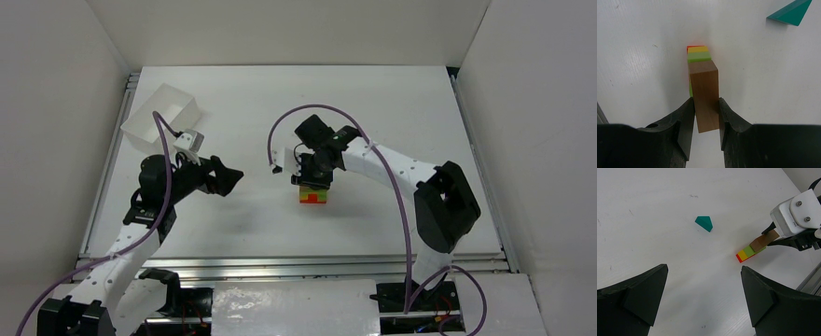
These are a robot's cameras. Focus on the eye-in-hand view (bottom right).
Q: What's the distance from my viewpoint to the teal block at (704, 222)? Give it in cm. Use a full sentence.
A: Seen from the camera, the teal block at (704, 222) lies at a depth of 35.1 centimetres.
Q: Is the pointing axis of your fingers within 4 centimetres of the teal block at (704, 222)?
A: nope
